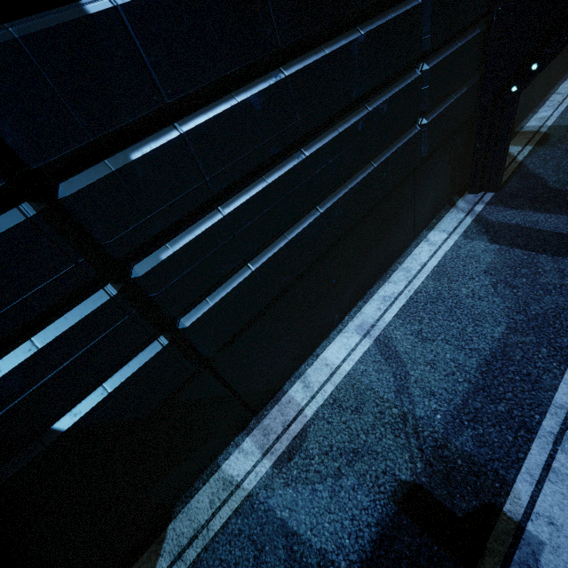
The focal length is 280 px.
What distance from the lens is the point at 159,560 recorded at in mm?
4516

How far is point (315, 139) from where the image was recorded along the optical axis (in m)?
4.05

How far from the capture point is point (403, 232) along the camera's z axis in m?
7.14

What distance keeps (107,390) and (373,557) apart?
4085 millimetres

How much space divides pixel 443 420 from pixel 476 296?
2826 millimetres

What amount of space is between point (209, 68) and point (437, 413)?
5748 mm

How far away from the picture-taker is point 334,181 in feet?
14.7

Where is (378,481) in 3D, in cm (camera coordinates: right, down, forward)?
(145, 304, 437)

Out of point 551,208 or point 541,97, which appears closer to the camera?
point 551,208

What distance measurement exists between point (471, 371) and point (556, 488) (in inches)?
69.2

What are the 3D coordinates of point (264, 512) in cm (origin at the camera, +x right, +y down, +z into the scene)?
(-30, 365, 453)

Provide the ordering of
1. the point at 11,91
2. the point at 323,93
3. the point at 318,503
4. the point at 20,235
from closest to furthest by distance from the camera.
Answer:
the point at 11,91
the point at 20,235
the point at 323,93
the point at 318,503

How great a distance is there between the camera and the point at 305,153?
396cm

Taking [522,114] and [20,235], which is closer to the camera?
[20,235]

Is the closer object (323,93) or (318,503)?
(323,93)

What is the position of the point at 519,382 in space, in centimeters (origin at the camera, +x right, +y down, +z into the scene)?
(391, 163, 471)

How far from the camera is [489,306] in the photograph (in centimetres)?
581

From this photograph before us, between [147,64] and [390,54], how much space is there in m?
3.74

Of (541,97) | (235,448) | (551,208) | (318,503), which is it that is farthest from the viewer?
(541,97)

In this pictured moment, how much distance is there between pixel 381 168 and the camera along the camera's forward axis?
17.1 feet

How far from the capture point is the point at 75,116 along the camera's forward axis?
88.6 inches

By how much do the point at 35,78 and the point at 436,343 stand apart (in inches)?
257

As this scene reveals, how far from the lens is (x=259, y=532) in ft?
14.4
